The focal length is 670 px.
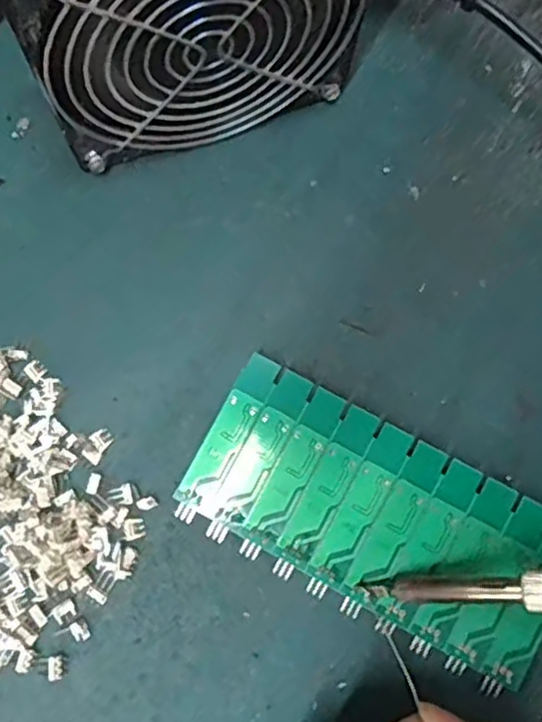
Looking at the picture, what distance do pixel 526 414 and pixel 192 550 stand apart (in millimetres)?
141

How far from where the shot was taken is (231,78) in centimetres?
24.8

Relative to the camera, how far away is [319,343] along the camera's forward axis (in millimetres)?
274

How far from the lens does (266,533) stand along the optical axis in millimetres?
252

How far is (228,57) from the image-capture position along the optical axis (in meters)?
0.236

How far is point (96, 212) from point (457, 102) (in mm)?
165

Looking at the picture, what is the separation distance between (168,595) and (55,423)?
78 millimetres

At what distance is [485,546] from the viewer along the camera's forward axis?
0.251m

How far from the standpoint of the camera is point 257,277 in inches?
10.98

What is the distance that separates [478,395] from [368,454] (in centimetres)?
5.4

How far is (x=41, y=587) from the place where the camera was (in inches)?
9.68

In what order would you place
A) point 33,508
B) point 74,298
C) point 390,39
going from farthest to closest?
1. point 390,39
2. point 74,298
3. point 33,508

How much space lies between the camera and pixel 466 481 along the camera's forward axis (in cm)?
25.3

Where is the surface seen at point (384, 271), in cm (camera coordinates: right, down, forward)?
(4.7, -3.8, 28.2)

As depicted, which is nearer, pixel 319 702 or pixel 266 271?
pixel 319 702

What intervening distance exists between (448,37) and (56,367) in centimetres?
22.6

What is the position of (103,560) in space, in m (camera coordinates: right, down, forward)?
(-0.062, 0.073, 0.246)

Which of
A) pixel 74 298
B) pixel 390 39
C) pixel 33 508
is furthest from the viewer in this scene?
pixel 390 39

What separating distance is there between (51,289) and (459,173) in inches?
7.10

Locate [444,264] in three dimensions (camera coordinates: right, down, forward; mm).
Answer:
(72, -41, 283)

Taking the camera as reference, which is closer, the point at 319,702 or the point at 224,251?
the point at 319,702

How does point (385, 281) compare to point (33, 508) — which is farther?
point (385, 281)

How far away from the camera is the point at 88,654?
0.245 meters
